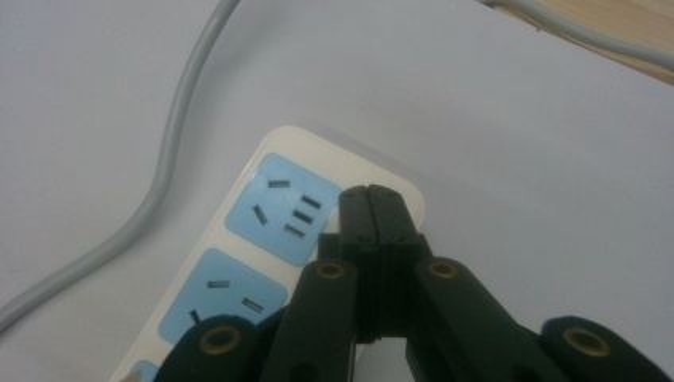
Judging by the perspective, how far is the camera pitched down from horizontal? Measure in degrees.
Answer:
75
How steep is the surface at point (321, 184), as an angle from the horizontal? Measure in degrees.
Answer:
3
